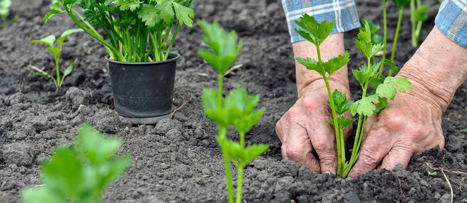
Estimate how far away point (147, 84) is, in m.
2.86
